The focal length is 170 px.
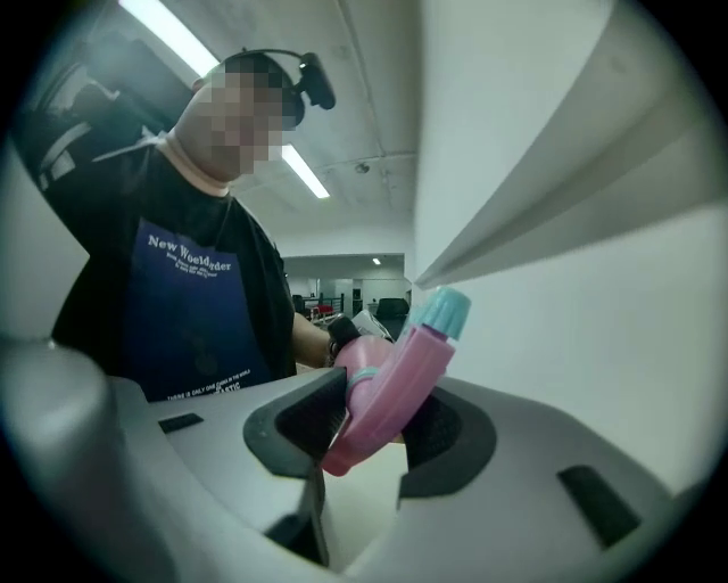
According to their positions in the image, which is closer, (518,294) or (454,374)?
(518,294)

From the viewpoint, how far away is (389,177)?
91.02 inches

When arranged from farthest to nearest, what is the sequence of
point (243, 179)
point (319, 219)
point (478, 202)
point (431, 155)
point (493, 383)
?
point (319, 219), point (243, 179), point (431, 155), point (493, 383), point (478, 202)

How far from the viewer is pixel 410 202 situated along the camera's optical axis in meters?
2.995

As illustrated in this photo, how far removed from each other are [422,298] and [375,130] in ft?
8.176

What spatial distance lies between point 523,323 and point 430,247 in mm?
954

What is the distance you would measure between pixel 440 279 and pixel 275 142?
9.339 feet

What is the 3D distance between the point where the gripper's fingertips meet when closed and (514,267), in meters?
0.623

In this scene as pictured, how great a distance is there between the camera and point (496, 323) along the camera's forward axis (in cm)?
57.7

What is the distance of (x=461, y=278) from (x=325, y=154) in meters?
2.375

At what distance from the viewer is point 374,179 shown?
2540mm

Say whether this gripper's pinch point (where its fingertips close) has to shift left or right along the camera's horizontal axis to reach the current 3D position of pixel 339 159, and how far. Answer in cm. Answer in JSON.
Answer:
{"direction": "left", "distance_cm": 41.4}

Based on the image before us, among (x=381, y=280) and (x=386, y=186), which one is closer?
(x=386, y=186)

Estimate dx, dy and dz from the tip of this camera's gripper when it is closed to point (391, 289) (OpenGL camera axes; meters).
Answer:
(0.729, -0.012, -5.202)

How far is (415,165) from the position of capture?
1.938 m

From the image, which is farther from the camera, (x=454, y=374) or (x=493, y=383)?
(x=454, y=374)

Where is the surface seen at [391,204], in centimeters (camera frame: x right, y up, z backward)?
(44.6, 161.3, -310.9)

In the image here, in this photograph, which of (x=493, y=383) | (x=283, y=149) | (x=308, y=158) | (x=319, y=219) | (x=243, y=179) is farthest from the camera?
(x=319, y=219)

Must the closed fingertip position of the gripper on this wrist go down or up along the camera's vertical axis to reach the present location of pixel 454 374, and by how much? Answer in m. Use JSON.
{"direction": "down", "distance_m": 0.524}

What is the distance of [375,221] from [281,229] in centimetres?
229.6

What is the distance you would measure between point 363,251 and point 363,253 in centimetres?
4.8

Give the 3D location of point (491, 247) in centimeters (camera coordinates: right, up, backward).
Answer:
(51.1, 16.6, -61.3)

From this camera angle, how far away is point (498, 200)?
34.4 centimetres

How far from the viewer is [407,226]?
127.83 inches

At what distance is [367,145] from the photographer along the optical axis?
6.157 ft

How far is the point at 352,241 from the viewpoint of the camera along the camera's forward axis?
342.7cm

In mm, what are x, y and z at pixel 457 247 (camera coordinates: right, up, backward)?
(438, 197, -777)
